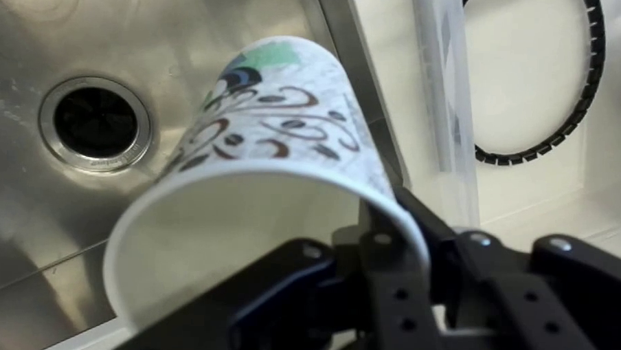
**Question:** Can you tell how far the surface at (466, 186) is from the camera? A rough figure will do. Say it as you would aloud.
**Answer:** Four hundred twenty millimetres.

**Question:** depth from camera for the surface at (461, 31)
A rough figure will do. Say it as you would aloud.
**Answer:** Three hundred sixteen millimetres.

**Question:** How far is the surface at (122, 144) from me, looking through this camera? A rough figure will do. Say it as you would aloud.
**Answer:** Five hundred seventy-six millimetres.

